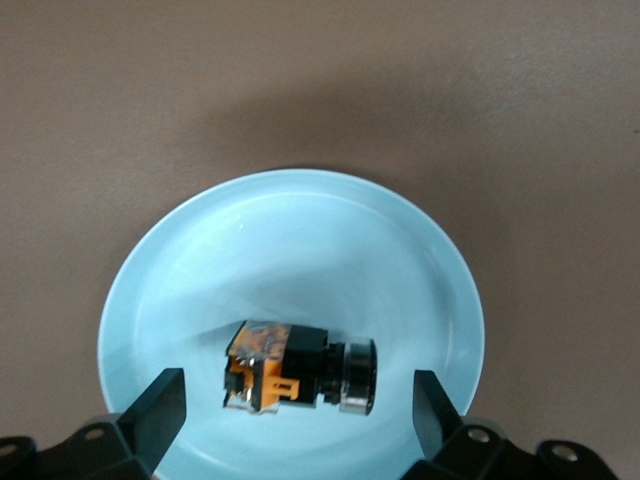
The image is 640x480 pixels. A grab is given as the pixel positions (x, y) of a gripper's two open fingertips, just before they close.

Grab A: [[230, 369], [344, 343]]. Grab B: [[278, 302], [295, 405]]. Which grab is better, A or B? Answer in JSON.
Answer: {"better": "B", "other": "too_narrow"}

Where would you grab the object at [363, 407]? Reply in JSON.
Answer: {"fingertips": [[287, 283], [287, 426]]}

